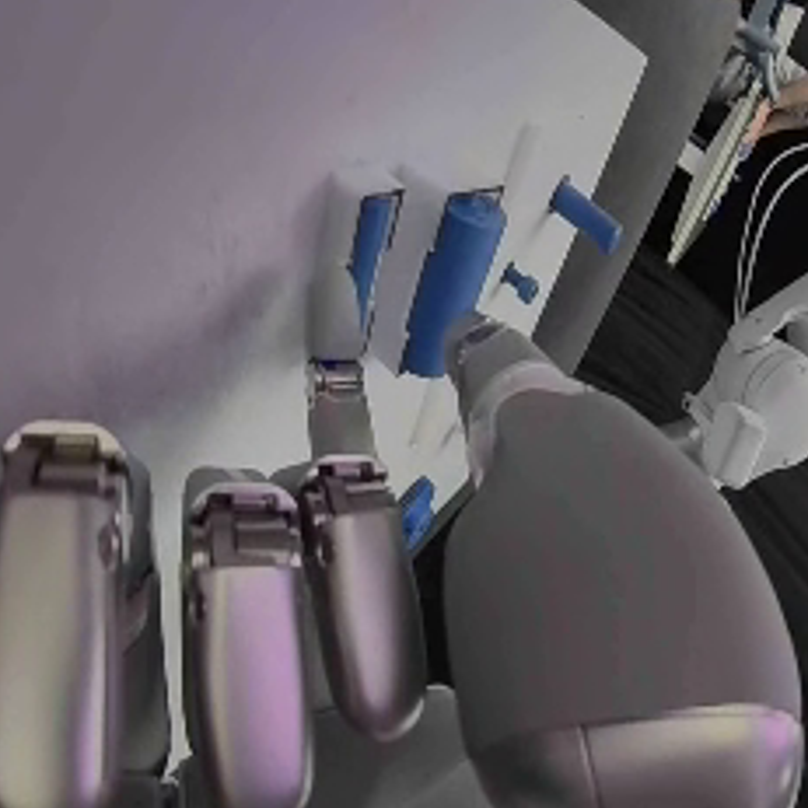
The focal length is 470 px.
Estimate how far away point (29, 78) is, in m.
0.057
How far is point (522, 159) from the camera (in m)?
0.211
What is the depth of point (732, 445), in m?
0.318
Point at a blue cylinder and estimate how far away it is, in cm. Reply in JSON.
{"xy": [466, 239], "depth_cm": 15.8}
